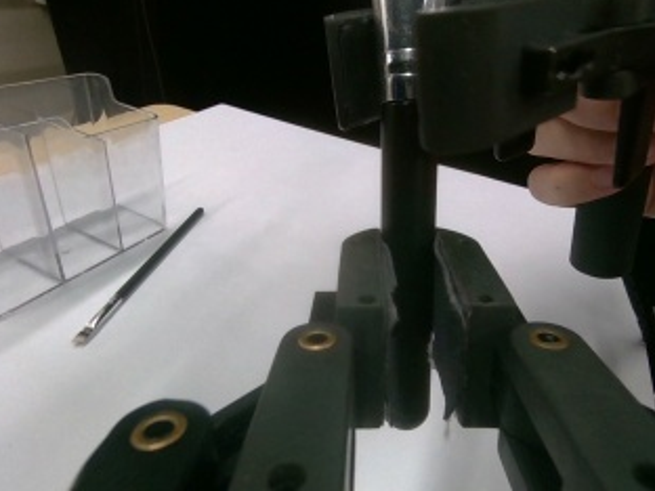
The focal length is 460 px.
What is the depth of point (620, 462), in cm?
4.6
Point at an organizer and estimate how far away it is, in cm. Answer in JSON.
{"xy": [43, 194], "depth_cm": 23.9}
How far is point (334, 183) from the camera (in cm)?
44.1
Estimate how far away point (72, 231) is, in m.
0.264
